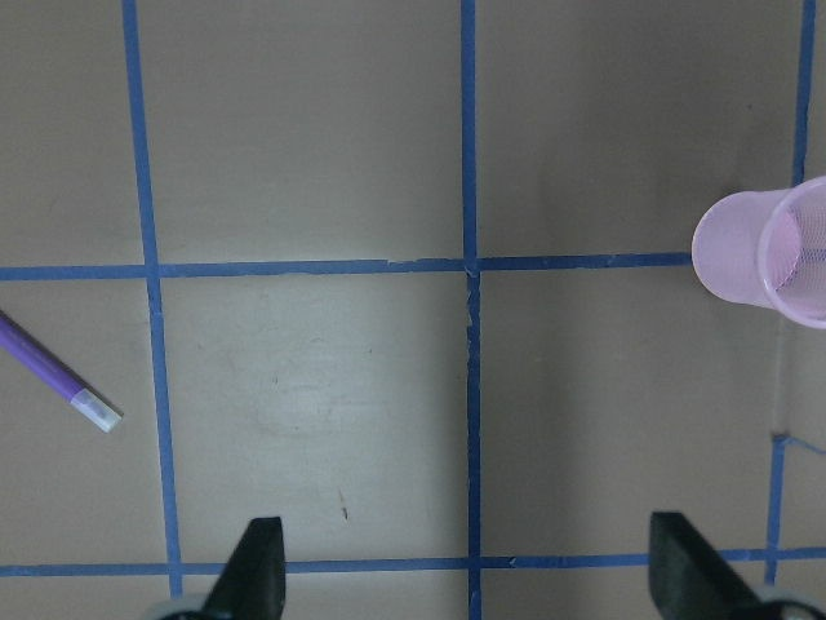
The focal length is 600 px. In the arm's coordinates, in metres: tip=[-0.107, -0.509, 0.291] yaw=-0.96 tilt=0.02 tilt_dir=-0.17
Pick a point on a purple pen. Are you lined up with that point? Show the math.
Purple pen: at (16, 341)
Spot straight below the gripper: (430, 348)
Offset right in the picture ≈ -0.312 m
Offset up in the picture ≈ 0.012 m
Picture right, in the arm's axes = (cos(yaw), sin(yaw)) = (cos(-0.96), sin(-0.96)) = (0.574, -0.819)
Picture up, in the arm's axes = (-sin(yaw), cos(yaw)) = (0.819, 0.574)
Move = offset right · picture right + offset up · picture up = -0.312 · (0.574, -0.819) + 0.012 · (0.819, 0.574) = (-0.169, 0.262) m
Target = tip + move = (-0.107, -0.509) + (-0.169, 0.262) = (-0.276, -0.247) m
Distance to move = √((-0.169)² + 0.262²) = 0.312 m
Lined up (within 0.02 m)? 0.312 ≥ 0.02, so no
